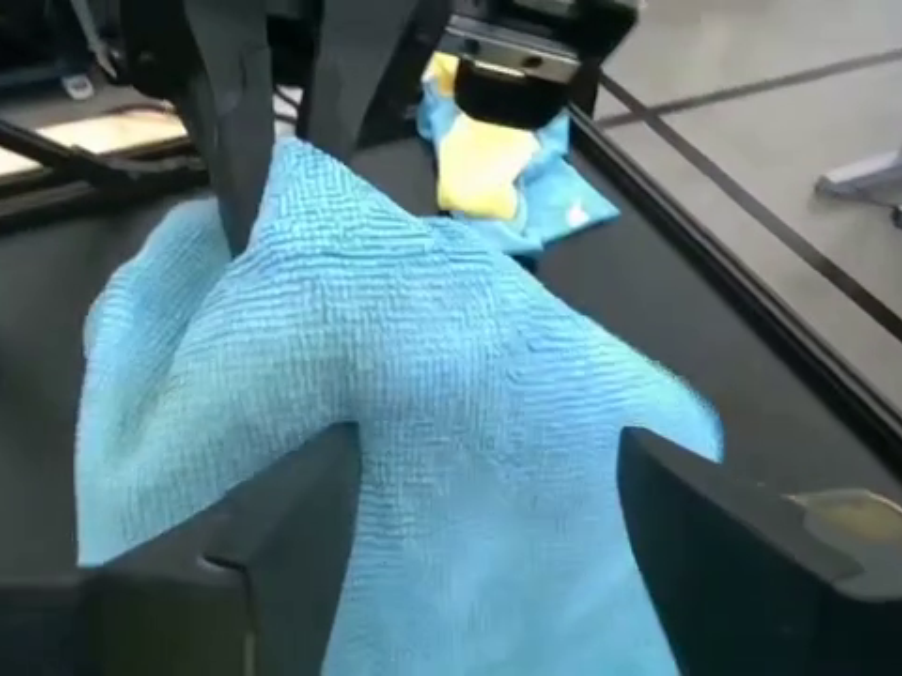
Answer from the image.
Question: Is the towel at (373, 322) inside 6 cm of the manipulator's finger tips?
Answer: Yes

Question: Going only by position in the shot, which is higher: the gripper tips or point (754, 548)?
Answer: The gripper tips

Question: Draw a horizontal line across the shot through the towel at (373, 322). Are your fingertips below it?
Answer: Yes

